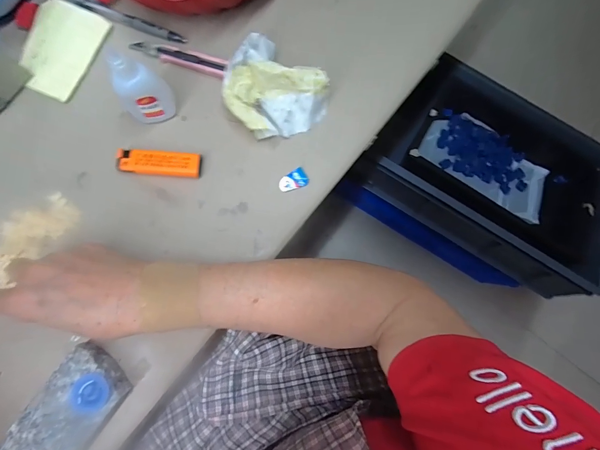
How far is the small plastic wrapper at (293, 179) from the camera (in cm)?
31.8
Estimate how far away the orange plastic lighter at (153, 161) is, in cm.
30.6
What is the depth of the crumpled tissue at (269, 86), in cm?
30.8
